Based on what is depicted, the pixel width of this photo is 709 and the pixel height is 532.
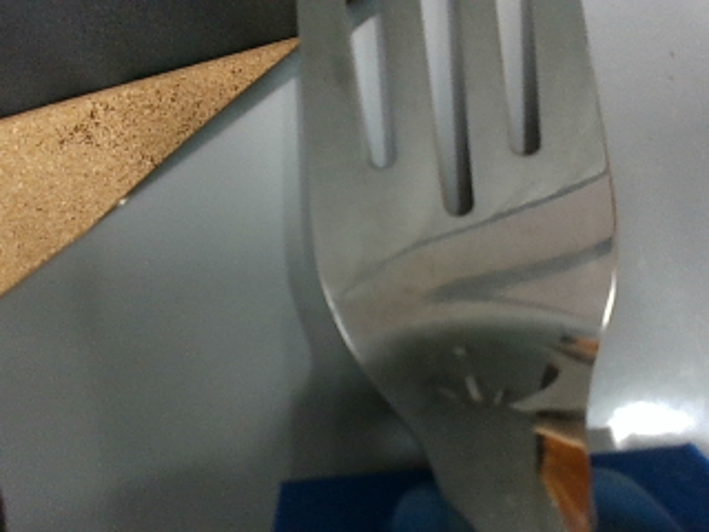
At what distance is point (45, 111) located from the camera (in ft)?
1.210

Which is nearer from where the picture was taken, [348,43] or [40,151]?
[348,43]

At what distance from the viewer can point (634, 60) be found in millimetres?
105

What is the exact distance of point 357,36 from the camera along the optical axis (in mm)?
106

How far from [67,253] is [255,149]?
0.033 metres

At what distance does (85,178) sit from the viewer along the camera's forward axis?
36.3 centimetres

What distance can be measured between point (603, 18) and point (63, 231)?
32.0 centimetres

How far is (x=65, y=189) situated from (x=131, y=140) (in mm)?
43

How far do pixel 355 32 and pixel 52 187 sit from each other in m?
0.304

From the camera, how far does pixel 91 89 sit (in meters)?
0.370

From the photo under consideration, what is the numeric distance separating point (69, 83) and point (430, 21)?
307 millimetres

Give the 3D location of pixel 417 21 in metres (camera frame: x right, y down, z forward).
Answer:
(0.008, -0.038, 0.106)

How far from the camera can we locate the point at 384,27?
0.106m

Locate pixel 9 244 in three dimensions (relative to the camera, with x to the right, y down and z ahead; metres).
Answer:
(-0.185, -0.010, 0.356)

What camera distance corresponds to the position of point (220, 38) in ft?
1.189

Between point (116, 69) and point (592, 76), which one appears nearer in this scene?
point (592, 76)

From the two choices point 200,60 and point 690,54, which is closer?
point 690,54

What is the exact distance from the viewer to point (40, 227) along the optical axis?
35.8cm

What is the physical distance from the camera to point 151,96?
0.371 meters

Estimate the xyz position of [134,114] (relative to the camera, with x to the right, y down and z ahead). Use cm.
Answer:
(-12.6, -8.2, 36.9)
